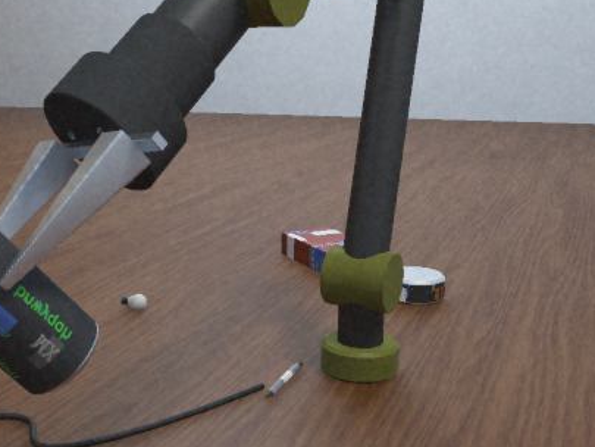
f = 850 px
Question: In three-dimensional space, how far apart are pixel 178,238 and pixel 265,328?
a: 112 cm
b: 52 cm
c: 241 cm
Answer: b

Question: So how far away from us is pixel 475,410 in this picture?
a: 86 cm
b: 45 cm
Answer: a

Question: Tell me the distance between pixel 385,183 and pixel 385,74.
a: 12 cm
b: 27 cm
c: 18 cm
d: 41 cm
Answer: a

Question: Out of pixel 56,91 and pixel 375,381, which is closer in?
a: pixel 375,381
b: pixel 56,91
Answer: b

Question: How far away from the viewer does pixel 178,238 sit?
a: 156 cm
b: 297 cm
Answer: a

